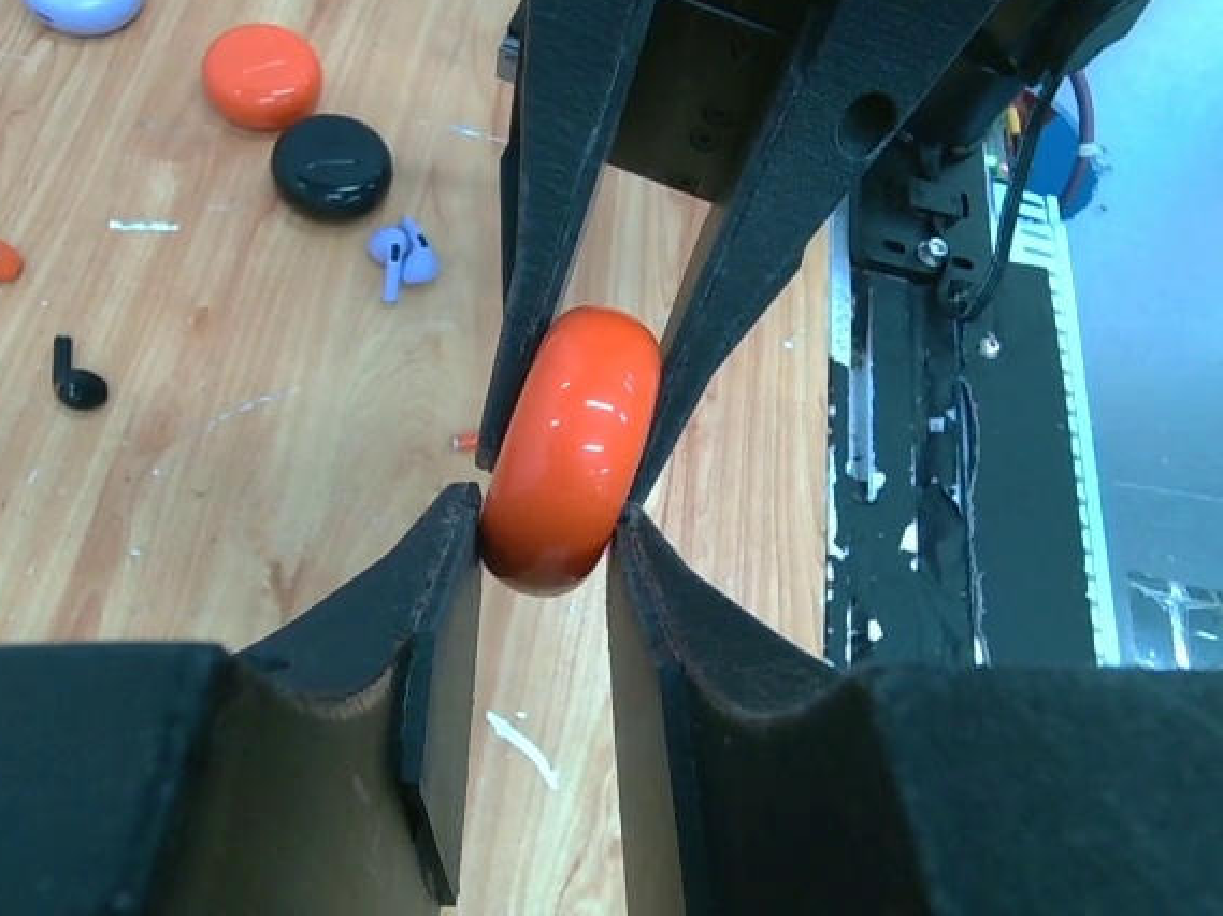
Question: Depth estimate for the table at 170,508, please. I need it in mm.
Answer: The table at 170,508 sits about 297 millimeters away.

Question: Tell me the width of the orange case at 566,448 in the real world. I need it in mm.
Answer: Best guess: 20 millimeters.

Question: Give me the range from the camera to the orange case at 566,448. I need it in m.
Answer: Looks like 0.120 meters.

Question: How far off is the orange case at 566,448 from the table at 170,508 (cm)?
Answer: Approximately 22.6 centimeters.

